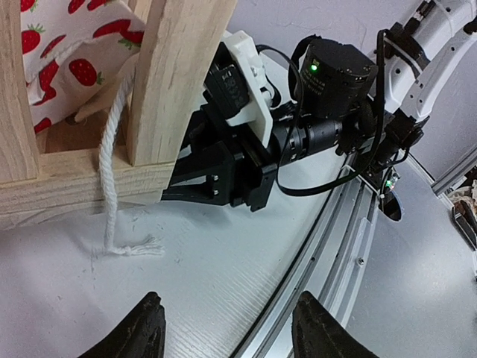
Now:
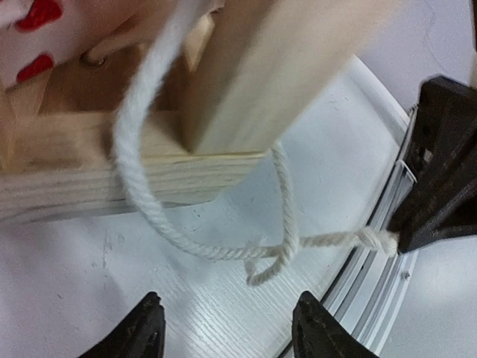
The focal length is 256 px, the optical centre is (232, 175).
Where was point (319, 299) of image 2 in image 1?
[274, 287]
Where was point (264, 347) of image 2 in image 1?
[229, 329]
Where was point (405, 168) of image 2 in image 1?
[350, 171]
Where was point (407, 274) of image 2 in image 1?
[361, 261]
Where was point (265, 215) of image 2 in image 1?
[217, 224]
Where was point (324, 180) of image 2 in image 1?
hidden
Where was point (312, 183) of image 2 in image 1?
hidden
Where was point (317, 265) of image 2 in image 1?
[268, 259]
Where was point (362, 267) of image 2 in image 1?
[312, 258]
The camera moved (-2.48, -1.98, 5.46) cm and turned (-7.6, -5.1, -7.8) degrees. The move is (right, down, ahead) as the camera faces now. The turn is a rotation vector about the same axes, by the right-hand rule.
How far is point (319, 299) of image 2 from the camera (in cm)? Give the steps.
In image 1: (274, 287)
Lens distortion: too large to triangulate
Depth ≈ 19.5 cm
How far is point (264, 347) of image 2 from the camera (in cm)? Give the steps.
In image 1: (229, 329)
Lens distortion: too large to triangulate
Depth ≈ 15.9 cm
